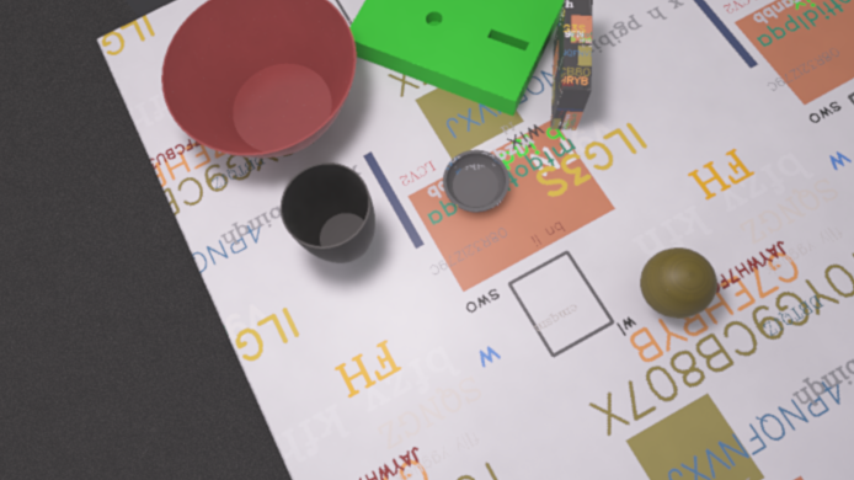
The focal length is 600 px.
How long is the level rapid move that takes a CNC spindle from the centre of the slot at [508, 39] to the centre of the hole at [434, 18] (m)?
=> 0.073
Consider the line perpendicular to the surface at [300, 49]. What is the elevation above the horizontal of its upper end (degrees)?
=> 29
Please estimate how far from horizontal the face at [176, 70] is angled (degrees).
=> 69
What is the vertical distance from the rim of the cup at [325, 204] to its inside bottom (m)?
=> 0.082
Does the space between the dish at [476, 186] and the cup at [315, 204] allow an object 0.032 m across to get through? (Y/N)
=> Y.
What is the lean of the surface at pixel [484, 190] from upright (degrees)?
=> 90
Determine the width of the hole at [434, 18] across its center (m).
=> 0.016
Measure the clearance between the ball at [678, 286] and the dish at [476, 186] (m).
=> 0.129
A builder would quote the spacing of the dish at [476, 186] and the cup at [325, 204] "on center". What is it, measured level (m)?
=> 0.127
